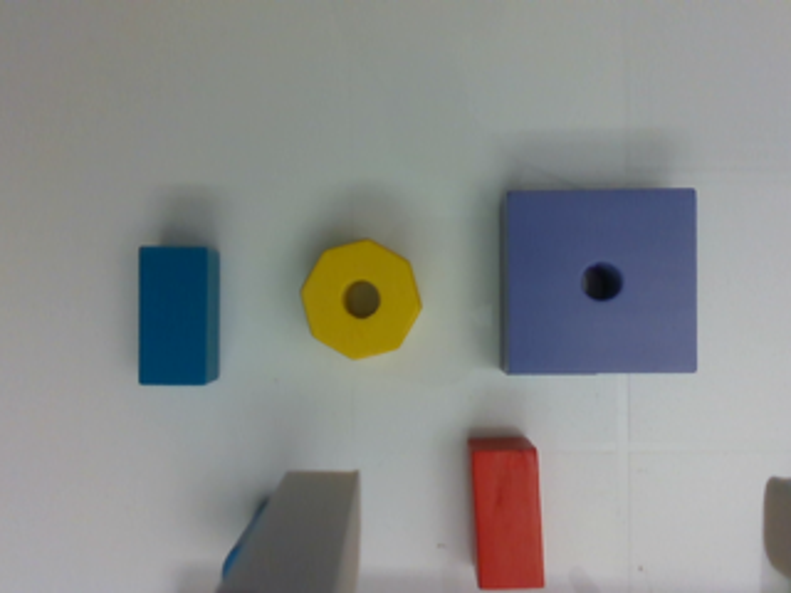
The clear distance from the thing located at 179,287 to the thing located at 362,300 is 4.1 centimetres.
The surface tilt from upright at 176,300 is 89°.
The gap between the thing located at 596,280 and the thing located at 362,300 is 3.7 centimetres.
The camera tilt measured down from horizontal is 89°.
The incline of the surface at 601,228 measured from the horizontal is 2°.
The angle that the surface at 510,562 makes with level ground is 1°.
